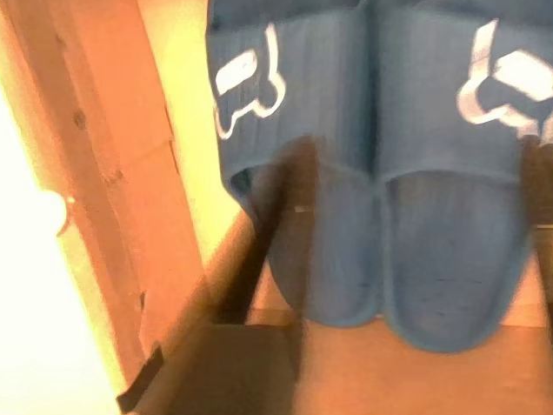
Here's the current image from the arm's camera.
Say the depth of the spot at [190, 102].
=> Approx. 46.1 centimetres.
Can you tell how far the spot at [156, 77] is from the camera?
=> Approx. 45.4 centimetres.
Between the spot at [190, 102] and the spot at [156, 77], what's the distance?
=> Approx. 3.1 centimetres.
In this image, which is closer: the spot at [109, 13] or the spot at [35, 226]?
=> The spot at [109, 13].
